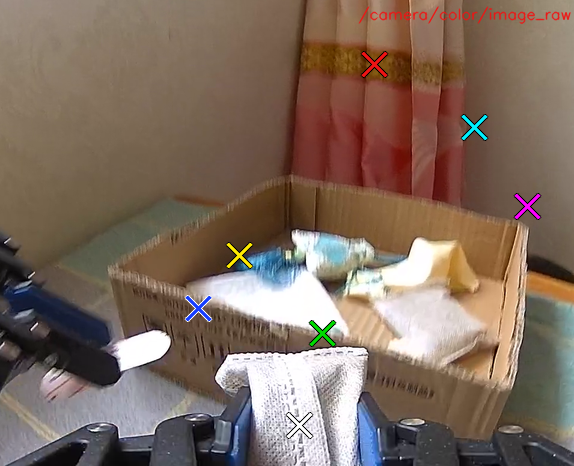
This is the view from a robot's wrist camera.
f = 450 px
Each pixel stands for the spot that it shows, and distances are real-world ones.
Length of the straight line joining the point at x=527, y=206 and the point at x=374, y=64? 64.3 cm
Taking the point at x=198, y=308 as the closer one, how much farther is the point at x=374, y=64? 56.8 cm
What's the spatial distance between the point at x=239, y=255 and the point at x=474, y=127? 95.4 cm
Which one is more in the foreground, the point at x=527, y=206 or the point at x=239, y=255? the point at x=239, y=255
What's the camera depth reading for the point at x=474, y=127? 113.6 cm
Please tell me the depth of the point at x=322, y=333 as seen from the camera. 21.9 cm
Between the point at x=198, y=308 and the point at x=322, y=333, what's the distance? 7.8 cm
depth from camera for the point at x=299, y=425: 11.8 cm
